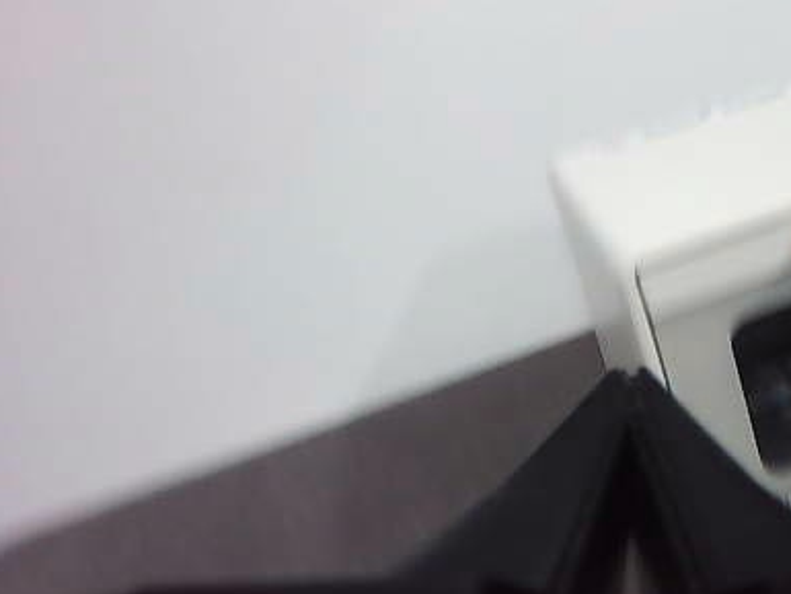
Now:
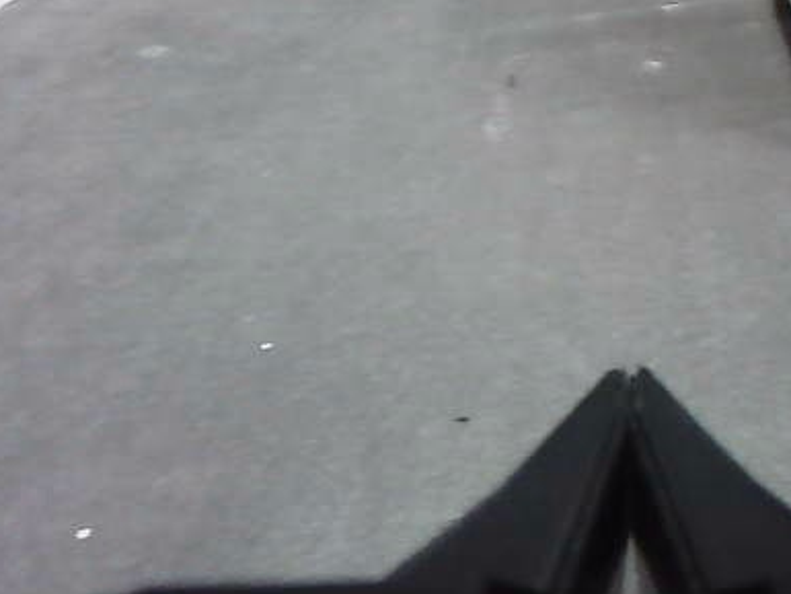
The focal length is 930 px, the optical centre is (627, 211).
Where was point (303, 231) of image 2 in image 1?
out of view
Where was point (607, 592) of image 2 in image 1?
on the gripper
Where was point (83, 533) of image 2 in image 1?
out of view
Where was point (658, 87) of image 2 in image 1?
hidden
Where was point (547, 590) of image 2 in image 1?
on the gripper
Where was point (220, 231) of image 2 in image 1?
out of view
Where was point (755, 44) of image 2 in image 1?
hidden
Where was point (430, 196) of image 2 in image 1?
out of view
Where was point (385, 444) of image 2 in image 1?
out of view
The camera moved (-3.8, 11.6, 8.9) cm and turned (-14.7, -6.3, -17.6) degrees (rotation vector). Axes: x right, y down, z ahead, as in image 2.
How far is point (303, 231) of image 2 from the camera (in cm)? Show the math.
Match in image 1: out of view, so can't triangulate
Depth: about 37.0 cm
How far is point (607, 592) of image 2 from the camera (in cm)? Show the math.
Match in image 1: it moves with the camera, so can't triangulate
Depth: about 10.4 cm
